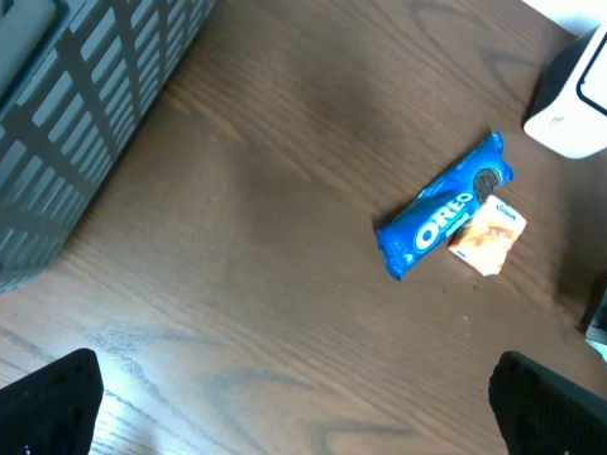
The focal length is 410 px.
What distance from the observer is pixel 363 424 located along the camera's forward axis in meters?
0.40

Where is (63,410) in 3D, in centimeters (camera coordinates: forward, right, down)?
(8.4, -5.0, 3.8)

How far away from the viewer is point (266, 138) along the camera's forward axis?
413 mm

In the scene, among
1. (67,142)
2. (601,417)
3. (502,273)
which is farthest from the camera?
(502,273)

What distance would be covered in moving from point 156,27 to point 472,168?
331mm

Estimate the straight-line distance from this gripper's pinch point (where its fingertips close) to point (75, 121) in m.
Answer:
0.19

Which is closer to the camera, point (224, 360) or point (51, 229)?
point (51, 229)

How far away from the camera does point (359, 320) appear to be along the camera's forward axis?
0.41 meters

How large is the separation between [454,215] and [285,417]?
25.6 centimetres

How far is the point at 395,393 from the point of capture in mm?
414

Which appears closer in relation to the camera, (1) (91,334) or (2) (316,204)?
(1) (91,334)

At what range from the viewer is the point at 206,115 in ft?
1.31

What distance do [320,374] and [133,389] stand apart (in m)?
0.17

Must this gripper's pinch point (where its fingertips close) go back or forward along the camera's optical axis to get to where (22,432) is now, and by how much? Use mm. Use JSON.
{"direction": "back", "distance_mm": 23}

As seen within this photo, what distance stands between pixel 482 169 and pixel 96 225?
0.38 m

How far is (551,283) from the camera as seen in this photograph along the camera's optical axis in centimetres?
48.1

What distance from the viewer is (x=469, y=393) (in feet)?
1.43

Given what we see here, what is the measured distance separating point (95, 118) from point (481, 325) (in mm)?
417

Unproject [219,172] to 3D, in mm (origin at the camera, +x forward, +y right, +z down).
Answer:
(397, -82, -53)

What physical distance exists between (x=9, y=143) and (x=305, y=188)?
0.926 ft

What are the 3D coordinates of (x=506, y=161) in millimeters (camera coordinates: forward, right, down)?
(486, 238, -78)

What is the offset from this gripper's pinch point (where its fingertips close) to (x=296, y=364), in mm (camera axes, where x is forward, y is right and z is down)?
(297, -4, 97)

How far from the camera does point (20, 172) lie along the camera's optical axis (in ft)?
0.61

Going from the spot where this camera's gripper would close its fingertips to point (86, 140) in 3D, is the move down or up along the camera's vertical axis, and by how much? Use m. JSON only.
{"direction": "up", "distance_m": 0.088}

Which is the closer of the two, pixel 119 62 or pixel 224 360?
pixel 119 62

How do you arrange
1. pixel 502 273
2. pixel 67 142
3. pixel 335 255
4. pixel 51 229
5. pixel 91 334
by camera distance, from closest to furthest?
1. pixel 67 142
2. pixel 51 229
3. pixel 91 334
4. pixel 335 255
5. pixel 502 273

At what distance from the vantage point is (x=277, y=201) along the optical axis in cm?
40.8
